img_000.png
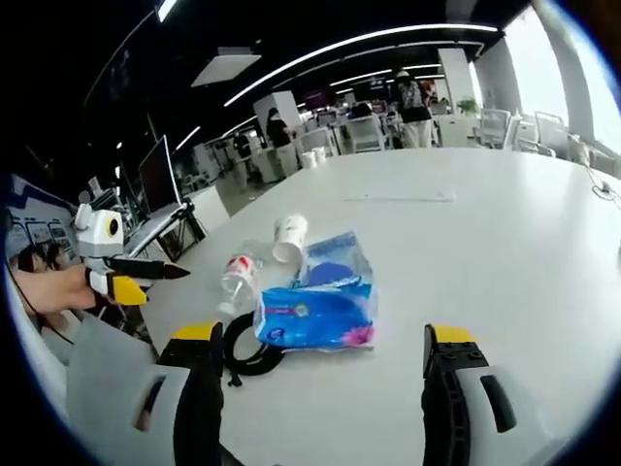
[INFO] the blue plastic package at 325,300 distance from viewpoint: 0.235 m
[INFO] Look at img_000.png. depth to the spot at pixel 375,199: 0.512 m
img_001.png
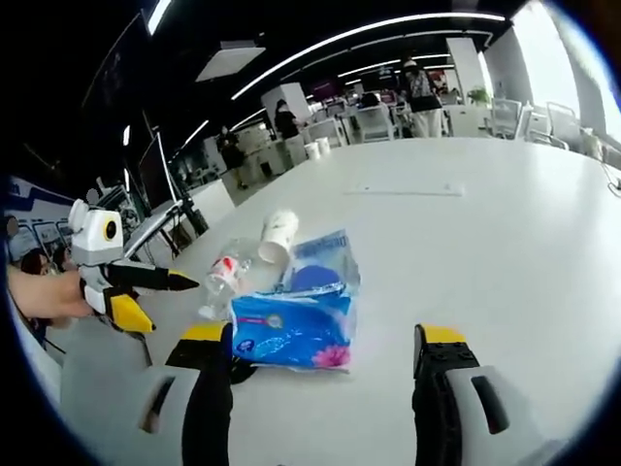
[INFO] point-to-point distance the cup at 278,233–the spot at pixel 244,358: 0.212 m
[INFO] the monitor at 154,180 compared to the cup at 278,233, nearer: the cup
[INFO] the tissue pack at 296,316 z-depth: 0.204 m
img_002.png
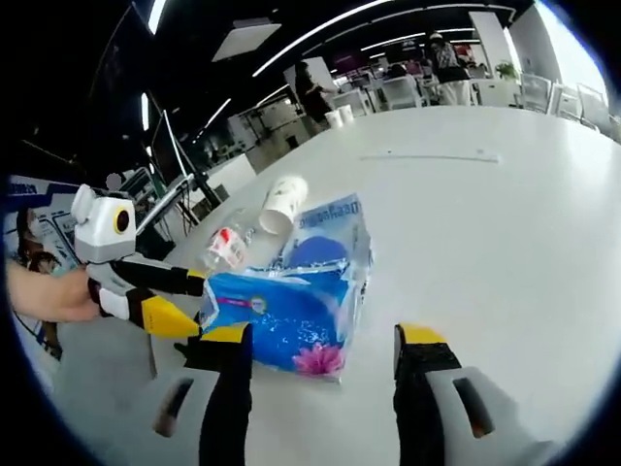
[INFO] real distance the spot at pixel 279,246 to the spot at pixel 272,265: 0.044 m
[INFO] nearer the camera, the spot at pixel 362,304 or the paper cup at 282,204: the spot at pixel 362,304
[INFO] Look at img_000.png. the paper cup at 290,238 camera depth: 0.364 m
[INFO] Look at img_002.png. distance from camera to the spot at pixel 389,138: 0.479 m
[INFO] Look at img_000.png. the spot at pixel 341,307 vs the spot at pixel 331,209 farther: the spot at pixel 331,209
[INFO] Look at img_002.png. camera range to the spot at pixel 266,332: 0.148 m
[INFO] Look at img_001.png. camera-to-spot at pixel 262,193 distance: 0.779 m
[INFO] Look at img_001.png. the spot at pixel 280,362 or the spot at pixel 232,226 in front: the spot at pixel 280,362
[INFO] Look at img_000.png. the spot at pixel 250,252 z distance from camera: 0.368 m
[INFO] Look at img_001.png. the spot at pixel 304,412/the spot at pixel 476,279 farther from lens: the spot at pixel 476,279
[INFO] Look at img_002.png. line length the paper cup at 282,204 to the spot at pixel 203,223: 0.431 m
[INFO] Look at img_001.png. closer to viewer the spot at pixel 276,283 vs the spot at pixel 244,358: the spot at pixel 244,358
